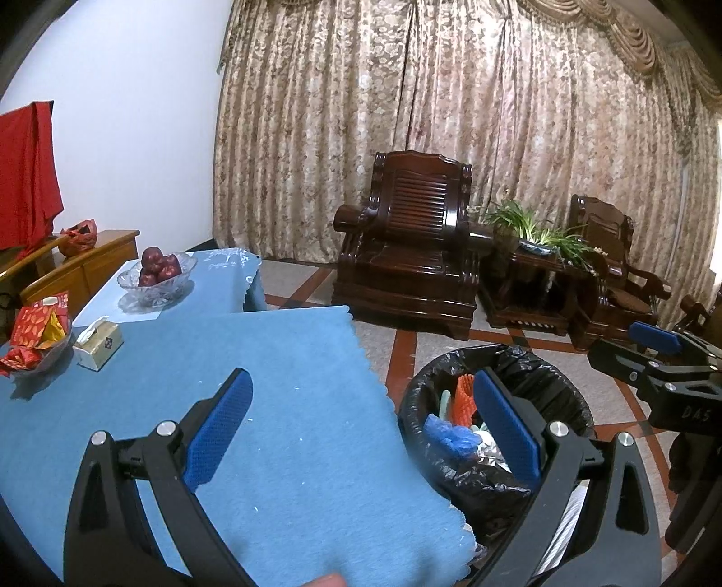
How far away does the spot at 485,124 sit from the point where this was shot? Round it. about 1.7m
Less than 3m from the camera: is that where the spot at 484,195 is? yes
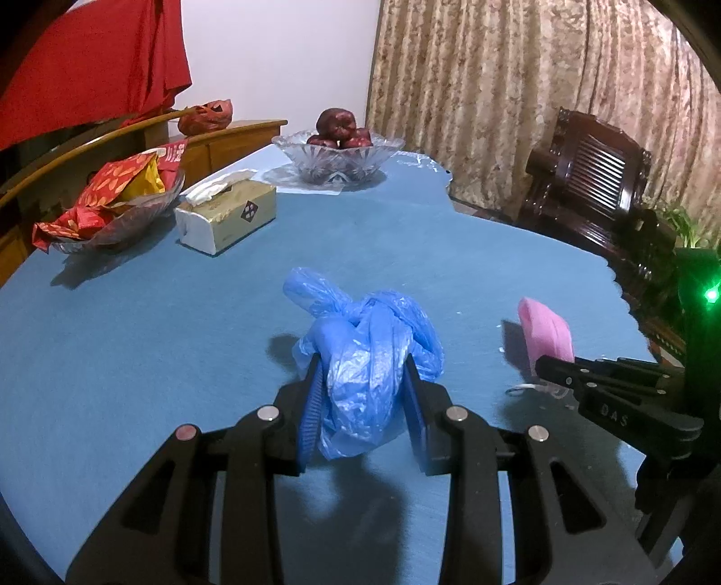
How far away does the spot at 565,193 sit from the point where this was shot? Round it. about 1.3m
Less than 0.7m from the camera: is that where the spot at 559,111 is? no
